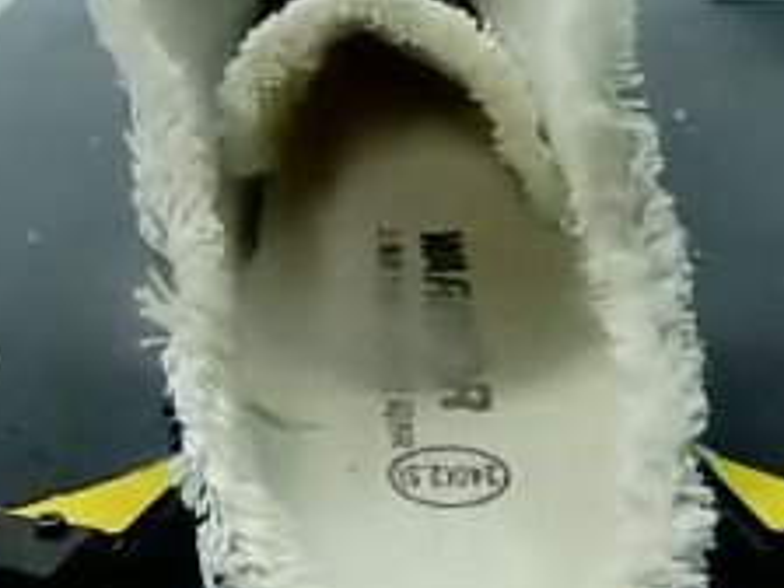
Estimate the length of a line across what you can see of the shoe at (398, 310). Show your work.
Physical size ~ 7.1 cm
Edge pixels: (166, 354), (689, 257)
Size in pixels = sqrt((689 - 166)**2 + (354 - 257)**2) = 532 px
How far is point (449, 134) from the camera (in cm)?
16.8
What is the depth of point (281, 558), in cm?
7.5
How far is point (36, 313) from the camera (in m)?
0.16
